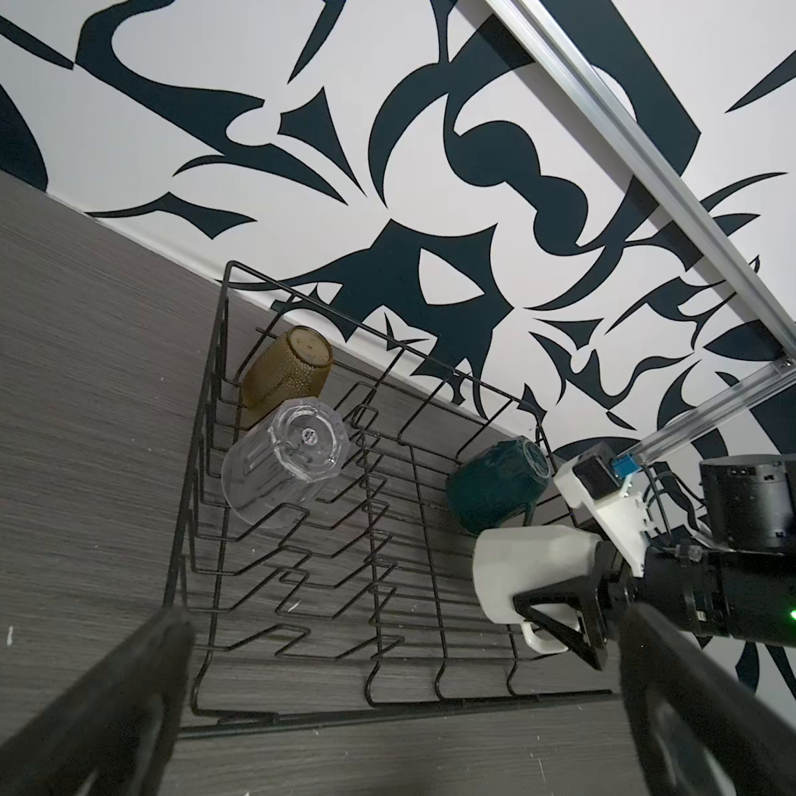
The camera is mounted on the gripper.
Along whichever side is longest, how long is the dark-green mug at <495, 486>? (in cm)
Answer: About 12.8 cm, I think.
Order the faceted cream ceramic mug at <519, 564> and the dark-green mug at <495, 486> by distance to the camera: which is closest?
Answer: Closer: the faceted cream ceramic mug
